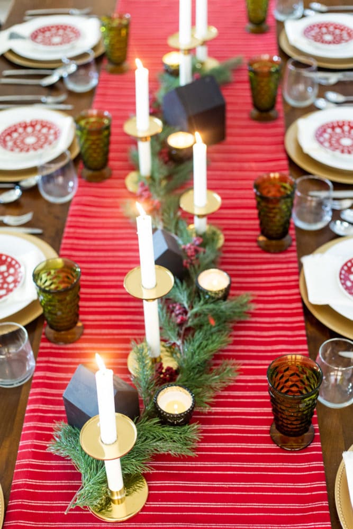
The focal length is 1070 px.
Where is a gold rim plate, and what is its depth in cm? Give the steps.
Location: (48, 63)
Opposite edges: (8, 60), (103, 52)
Size in the image = sqrt((103 - 8)^2 + (60 - 52)^2) = 95 px
Physical size: about 27.7 cm
Distance = focal length * physical size / size in the image = 1070 * 27.7 / 95 = 312.0 cm
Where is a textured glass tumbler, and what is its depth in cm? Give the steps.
Location: (292, 400)
Opposite edges: (291, 449), (295, 354)
Size in the image = sqrt((295 - 291)^2 + (449 - 354)^2) = 95 px
Physical size: about 17.5 cm
Distance = focal length * physical size / size in the image = 1070 * 17.5 / 95 = 197.1 cm
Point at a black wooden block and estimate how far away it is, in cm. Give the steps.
Location: (88, 400)
Opposite edges: (62, 395), (138, 399)
Size in the image = sqrt((138 - 62)^2 + (399 - 395)^2) = 76 px
Physical size: about 13.8 cm
Distance = focal length * physical size / size in the image = 1070 * 13.8 / 76 = 194.3 cm
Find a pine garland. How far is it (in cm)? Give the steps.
Location: (178, 331)
Opposite edges: (134, 490), (219, 64)
Size in the image = sqrt((219 - 134)^2 + (490 - 64)^2) = 434 px
Physical size: about 86.5 cm
Distance = focal length * physical size / size in the image = 1070 * 86.5 / 434 = 213.3 cm
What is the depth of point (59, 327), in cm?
219.7
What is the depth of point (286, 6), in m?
3.355
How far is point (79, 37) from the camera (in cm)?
315.6
